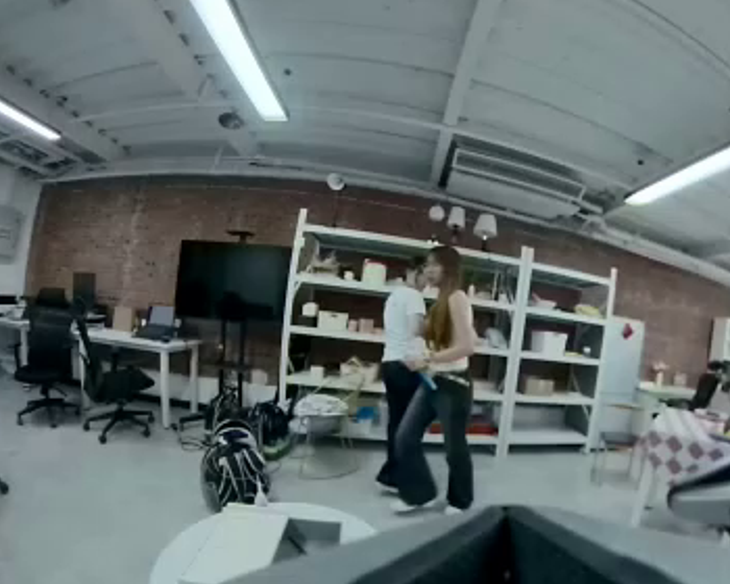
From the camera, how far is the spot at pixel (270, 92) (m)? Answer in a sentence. The distance between the lens and the spot at pixel (270, 92) is 2.07 metres.
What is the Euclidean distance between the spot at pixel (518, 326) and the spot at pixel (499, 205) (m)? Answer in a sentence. distance from the spot at pixel (518, 326) to the spot at pixel (499, 205) is roughly 1.43 metres
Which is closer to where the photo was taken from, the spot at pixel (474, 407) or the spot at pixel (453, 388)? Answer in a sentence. Out of the spot at pixel (474, 407) and the spot at pixel (453, 388), closest to the camera is the spot at pixel (453, 388).
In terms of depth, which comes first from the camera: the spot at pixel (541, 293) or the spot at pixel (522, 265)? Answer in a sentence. Between the spot at pixel (541, 293) and the spot at pixel (522, 265), the one closer to the camera is the spot at pixel (522, 265).
